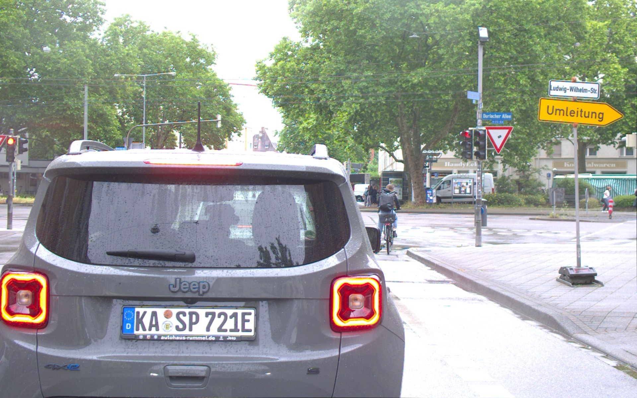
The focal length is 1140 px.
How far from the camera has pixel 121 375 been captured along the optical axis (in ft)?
14.1

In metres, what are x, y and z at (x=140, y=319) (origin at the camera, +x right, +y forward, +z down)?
(-0.67, 4.36, 0.47)

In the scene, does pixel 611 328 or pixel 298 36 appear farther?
pixel 298 36

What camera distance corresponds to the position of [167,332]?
441 cm

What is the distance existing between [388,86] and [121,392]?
67.4 m

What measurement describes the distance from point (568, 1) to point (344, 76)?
1516cm

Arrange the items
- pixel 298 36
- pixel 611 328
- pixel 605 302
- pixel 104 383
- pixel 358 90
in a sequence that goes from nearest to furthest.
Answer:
pixel 104 383 → pixel 611 328 → pixel 605 302 → pixel 358 90 → pixel 298 36

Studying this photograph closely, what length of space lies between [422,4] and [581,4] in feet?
33.6

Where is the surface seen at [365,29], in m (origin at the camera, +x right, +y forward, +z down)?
(3.10, 72.11, -10.42)

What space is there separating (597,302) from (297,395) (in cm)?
1058

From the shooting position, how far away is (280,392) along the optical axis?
434 centimetres

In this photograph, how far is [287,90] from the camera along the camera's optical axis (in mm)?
74816

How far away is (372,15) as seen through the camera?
70.8m

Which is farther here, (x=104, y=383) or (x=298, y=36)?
(x=298, y=36)

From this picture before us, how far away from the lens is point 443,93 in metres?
75.7

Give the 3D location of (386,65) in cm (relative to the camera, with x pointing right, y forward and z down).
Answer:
(443, 7216, -817)

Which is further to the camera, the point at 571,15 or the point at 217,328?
the point at 571,15

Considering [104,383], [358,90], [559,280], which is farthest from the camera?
[358,90]

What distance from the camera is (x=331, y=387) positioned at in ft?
14.3

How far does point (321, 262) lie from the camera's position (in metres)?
4.56

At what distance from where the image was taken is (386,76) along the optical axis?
72.1m

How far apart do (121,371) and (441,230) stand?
33.9 metres

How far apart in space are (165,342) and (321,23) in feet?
235
